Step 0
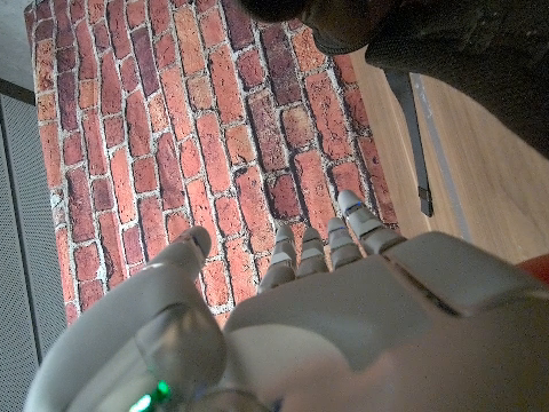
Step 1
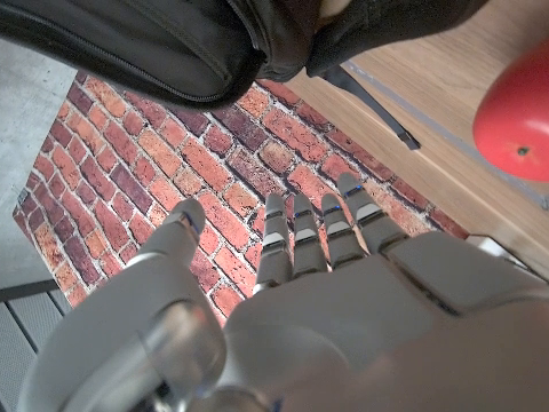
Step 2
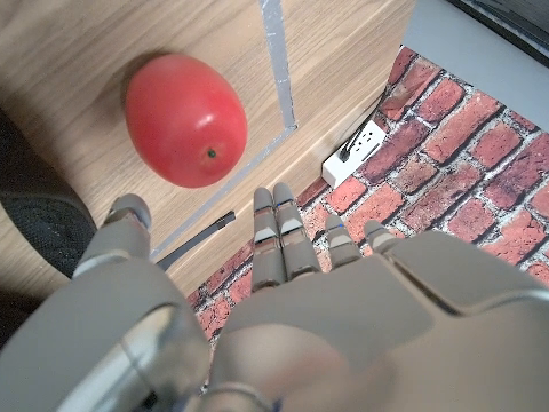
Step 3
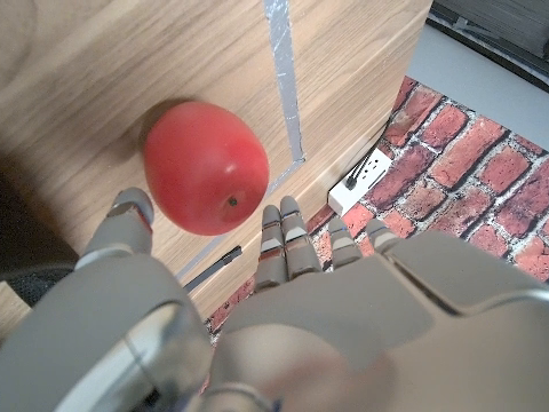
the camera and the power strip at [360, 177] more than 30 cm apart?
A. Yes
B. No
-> A
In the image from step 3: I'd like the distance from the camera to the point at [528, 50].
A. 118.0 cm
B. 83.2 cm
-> A
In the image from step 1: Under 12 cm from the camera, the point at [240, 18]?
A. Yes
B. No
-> B
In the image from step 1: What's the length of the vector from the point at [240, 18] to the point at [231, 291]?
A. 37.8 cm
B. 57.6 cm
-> B
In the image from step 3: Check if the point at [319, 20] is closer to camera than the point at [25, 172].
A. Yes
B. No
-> B
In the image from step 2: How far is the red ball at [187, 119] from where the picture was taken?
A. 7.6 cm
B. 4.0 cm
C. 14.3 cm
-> C
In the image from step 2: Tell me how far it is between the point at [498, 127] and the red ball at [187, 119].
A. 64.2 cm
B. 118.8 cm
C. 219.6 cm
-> A
